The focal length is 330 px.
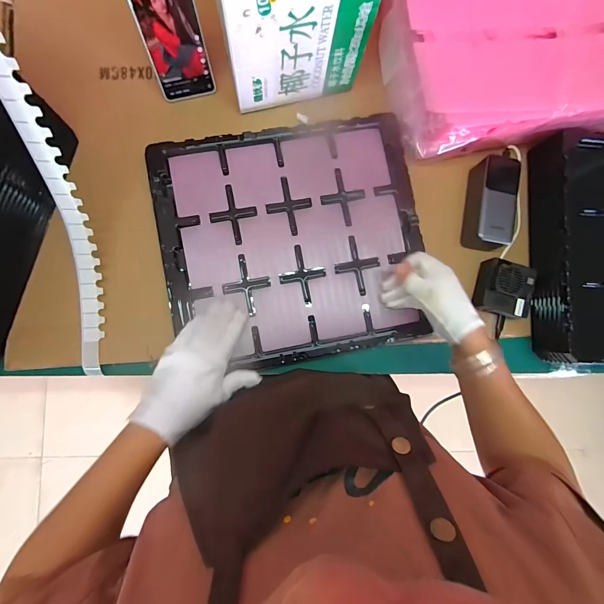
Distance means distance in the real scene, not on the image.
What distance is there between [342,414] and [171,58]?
20.26 inches

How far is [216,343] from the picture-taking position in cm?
43.5

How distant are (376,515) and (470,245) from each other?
42.0cm

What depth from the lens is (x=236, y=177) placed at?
0.48m

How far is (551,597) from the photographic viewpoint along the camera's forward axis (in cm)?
19.4

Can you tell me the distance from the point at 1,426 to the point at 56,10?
3.951 feet

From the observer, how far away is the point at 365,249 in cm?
49.4

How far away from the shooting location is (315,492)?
28.2 centimetres

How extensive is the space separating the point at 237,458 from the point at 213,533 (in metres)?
0.06

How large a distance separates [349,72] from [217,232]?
300 millimetres

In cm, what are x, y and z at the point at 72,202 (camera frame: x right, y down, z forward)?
(-27.8, -12.0, 40.2)

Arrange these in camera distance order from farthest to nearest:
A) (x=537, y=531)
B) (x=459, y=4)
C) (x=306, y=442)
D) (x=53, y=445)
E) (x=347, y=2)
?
(x=53, y=445), (x=459, y=4), (x=347, y=2), (x=306, y=442), (x=537, y=531)

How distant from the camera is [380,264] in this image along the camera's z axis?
49.0 cm

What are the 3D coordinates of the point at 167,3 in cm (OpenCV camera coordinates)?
(-16.6, -36.9, 41.1)

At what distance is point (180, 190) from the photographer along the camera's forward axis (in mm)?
473

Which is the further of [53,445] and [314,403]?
[53,445]

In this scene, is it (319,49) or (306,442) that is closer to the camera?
(306,442)

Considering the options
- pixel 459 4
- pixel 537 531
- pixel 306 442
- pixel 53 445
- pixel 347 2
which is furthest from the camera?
pixel 53 445

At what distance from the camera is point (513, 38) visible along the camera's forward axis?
16.39 inches

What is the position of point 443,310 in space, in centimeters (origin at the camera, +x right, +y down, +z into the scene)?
(17.0, 1.1, 40.2)

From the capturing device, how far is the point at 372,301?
1.583ft

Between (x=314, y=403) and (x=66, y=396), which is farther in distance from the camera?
(x=66, y=396)

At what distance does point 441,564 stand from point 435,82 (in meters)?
0.47
